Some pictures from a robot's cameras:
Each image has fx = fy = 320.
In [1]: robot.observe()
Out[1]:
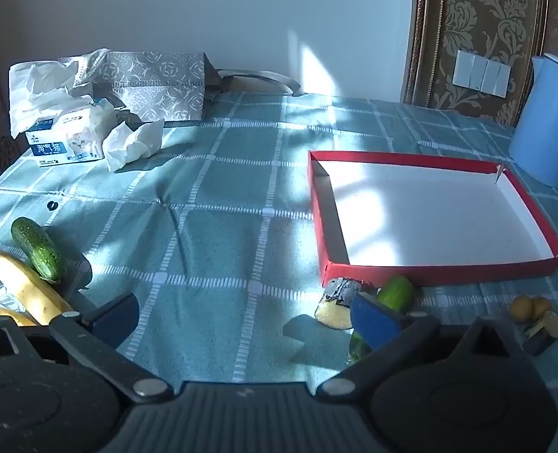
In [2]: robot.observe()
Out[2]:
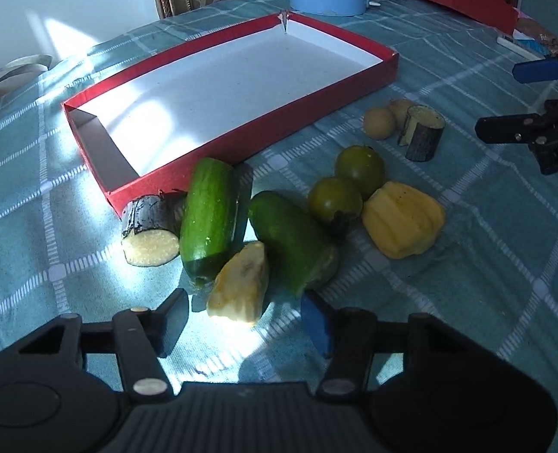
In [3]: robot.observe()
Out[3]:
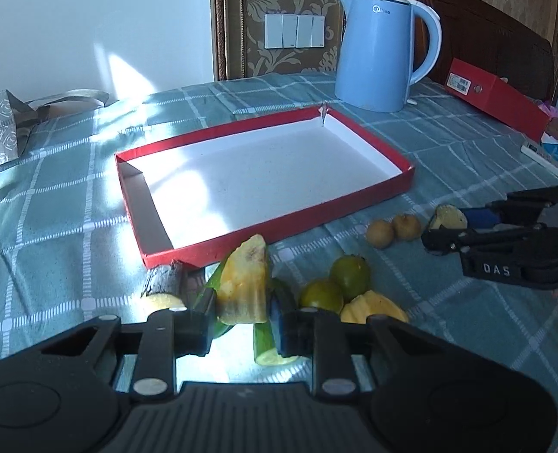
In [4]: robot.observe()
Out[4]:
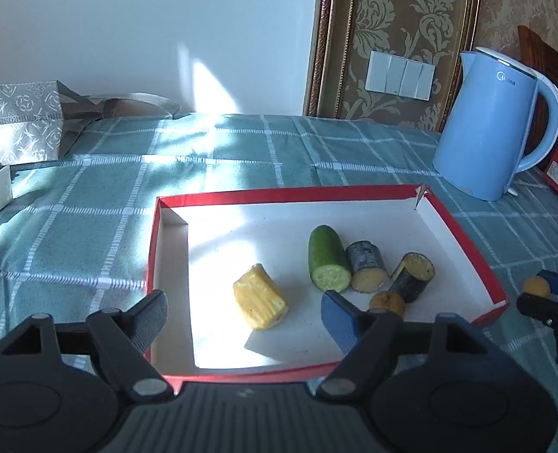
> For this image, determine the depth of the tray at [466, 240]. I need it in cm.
roughly 30.6 cm
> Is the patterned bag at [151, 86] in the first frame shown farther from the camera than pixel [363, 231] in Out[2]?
yes
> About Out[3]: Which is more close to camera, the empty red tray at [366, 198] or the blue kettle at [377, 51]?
the empty red tray
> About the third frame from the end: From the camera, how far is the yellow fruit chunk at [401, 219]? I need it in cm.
roughly 18.0 cm
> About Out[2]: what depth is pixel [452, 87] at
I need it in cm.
roughly 32.4 cm
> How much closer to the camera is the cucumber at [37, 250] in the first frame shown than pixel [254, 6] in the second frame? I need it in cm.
24.7 cm
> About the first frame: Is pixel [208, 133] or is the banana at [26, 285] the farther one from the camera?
pixel [208, 133]
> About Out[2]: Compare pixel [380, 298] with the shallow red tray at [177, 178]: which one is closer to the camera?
pixel [380, 298]
